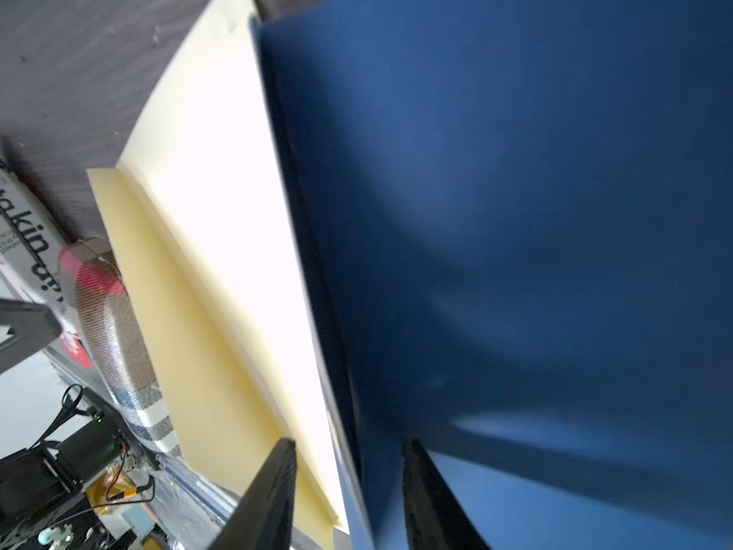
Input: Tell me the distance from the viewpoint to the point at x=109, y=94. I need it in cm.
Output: 10.9 centimeters
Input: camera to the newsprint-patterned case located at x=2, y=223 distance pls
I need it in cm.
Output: 18.3 centimeters
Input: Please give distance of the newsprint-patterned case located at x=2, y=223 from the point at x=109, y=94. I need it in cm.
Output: 15.8 centimeters
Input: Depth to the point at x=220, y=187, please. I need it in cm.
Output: 9.6 centimeters
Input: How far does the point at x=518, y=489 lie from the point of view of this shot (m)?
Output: 0.094 meters
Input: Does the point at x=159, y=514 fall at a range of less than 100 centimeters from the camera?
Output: Yes
